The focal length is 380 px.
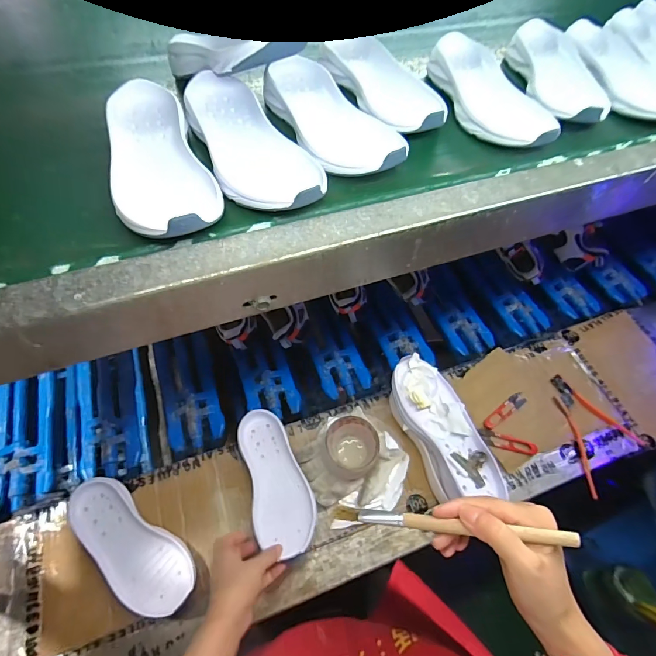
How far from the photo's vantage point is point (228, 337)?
67.2cm

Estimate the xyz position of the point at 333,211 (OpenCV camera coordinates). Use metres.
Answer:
(0.005, -0.110, 0.356)

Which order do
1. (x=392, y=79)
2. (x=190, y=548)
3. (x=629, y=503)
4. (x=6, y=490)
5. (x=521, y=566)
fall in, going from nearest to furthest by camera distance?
(x=521, y=566) → (x=392, y=79) → (x=190, y=548) → (x=6, y=490) → (x=629, y=503)

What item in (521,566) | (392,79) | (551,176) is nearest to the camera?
(521,566)

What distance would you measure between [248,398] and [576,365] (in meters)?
0.623

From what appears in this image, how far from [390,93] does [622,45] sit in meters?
0.405

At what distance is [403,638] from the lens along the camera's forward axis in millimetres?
486

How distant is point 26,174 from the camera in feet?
1.170

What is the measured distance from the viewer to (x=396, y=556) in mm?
540

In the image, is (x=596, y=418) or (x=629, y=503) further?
(x=629, y=503)

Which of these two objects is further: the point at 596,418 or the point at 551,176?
the point at 596,418

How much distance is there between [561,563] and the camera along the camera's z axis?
288mm

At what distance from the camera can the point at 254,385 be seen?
2.295 ft

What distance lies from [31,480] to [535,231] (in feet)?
2.733

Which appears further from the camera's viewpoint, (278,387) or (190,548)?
(278,387)

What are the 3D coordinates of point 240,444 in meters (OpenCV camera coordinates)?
(-0.135, 0.181, 0.581)

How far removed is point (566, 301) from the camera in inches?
33.07

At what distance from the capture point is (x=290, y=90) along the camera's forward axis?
0.430 meters

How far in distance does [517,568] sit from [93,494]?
1.804 ft

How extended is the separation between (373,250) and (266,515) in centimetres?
39.3

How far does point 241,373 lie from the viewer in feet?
2.322

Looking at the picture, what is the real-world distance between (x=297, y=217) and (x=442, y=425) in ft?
1.295

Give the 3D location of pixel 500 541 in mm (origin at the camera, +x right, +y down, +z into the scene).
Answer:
(130, 161, 283)
